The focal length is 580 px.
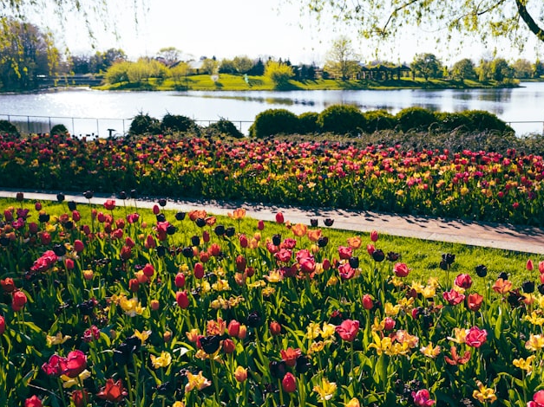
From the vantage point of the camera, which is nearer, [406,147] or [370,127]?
[406,147]

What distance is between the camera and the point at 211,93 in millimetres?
76138

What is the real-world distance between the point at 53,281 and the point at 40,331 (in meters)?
0.78

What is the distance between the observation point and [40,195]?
10101 millimetres

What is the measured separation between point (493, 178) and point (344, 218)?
2.35 metres

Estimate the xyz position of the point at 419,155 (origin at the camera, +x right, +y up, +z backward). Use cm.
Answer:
(256, 84, -983)

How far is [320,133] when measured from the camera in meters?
17.6

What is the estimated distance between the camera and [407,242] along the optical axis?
6.72 metres

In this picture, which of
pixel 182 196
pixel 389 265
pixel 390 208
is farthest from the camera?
pixel 182 196

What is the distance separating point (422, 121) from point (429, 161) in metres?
7.91

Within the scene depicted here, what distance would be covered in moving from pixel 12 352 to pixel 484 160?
277 inches

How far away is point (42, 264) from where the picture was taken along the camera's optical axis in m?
4.37

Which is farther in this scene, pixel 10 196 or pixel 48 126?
pixel 48 126

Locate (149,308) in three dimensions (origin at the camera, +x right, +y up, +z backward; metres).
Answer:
(-0.82, -0.71, -4.05)

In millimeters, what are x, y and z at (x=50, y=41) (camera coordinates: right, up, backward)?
(-4722, 3508, -12764)

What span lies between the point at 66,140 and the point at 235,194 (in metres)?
5.49

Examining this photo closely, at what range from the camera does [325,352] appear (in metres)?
3.54

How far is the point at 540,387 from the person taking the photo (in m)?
3.18

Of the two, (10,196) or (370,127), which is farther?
(370,127)

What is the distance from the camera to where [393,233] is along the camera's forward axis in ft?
23.5

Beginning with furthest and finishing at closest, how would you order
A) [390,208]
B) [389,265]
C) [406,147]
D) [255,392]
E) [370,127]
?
1. [370,127]
2. [406,147]
3. [390,208]
4. [389,265]
5. [255,392]

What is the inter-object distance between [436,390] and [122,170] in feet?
27.7

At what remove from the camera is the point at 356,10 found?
14.8m
